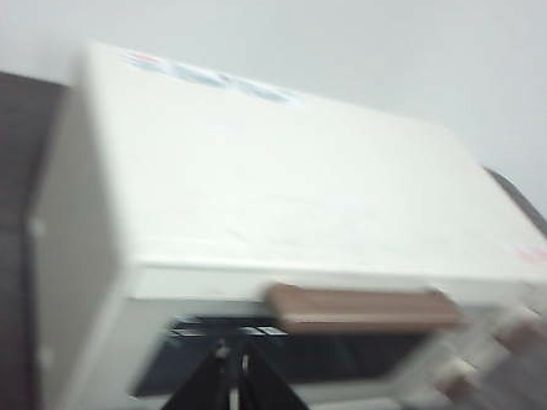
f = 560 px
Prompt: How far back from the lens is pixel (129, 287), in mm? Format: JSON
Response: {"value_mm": 264}

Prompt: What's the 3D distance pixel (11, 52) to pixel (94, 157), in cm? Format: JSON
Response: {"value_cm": 43.6}

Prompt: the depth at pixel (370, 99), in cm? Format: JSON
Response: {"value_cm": 89.6}

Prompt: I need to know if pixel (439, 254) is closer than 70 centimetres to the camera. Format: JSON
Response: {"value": true}

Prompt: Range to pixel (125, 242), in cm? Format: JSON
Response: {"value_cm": 25.9}

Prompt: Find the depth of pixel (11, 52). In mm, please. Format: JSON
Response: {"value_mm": 662}

